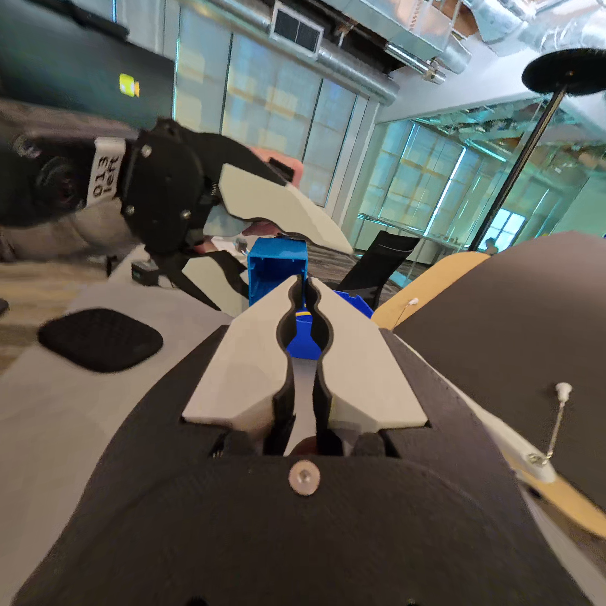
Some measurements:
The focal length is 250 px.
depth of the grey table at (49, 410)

Its depth is about 32.9 centimeters.

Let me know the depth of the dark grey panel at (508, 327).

33.5 centimeters, roughly.

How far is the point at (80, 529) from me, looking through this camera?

That's 4.6 centimeters.

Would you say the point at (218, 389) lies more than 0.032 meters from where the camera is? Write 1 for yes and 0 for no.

1

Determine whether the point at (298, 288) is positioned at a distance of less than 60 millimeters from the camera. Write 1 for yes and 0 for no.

0

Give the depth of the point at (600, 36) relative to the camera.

Depth: 190.4 centimeters.

